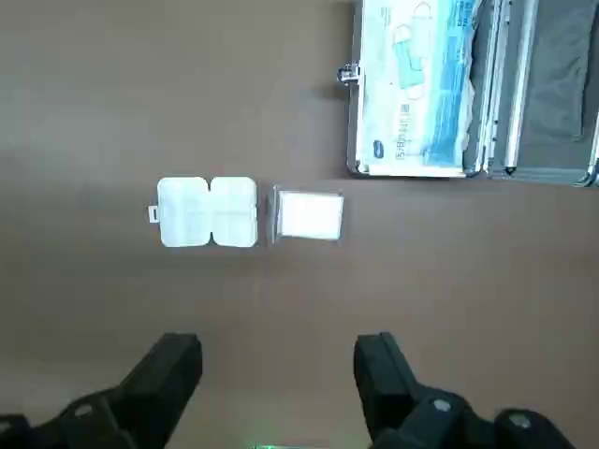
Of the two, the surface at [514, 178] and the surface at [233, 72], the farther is the surface at [233, 72].
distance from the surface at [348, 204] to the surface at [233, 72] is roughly 0.270 m
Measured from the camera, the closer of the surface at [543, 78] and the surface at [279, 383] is the surface at [543, 78].
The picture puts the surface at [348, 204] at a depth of 0.584 m.
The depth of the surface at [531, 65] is 0.414 m.
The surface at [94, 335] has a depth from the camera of 0.629 m.
